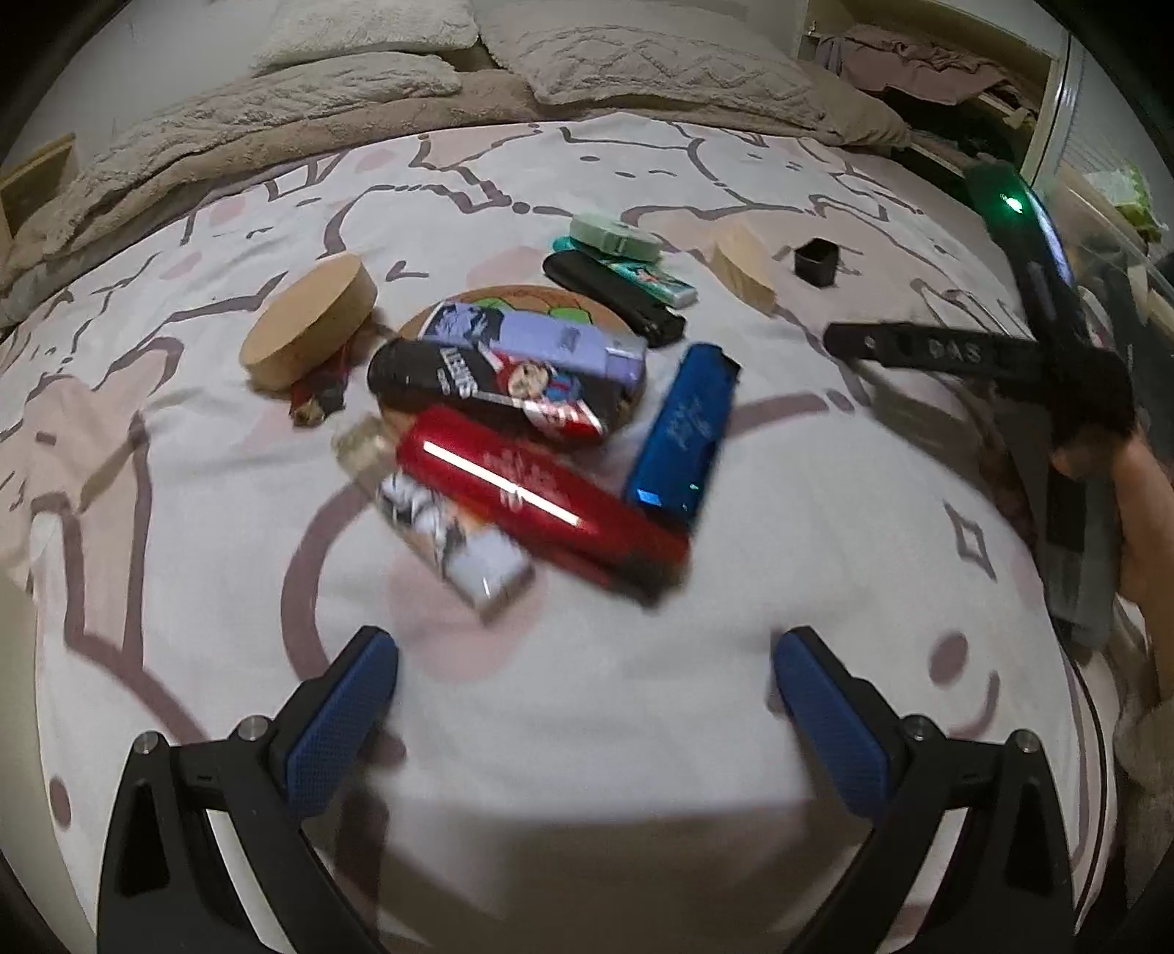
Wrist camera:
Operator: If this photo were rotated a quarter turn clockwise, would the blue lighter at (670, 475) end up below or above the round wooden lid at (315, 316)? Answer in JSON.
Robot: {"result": "below"}
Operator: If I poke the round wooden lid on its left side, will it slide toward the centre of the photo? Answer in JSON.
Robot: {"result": "yes"}
